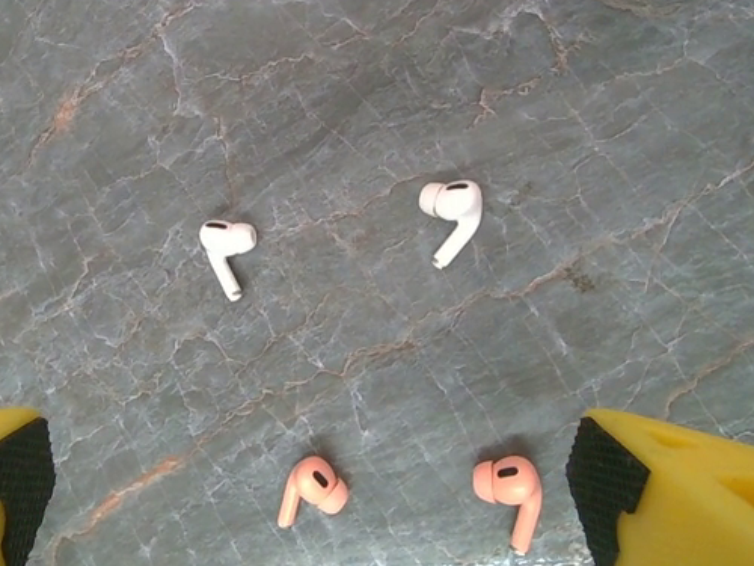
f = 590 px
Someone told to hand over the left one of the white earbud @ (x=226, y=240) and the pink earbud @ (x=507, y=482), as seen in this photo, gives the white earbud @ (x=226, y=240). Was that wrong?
no

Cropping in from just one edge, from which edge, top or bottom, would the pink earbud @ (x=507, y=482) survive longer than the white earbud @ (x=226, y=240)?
top

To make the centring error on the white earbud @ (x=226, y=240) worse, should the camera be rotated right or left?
right

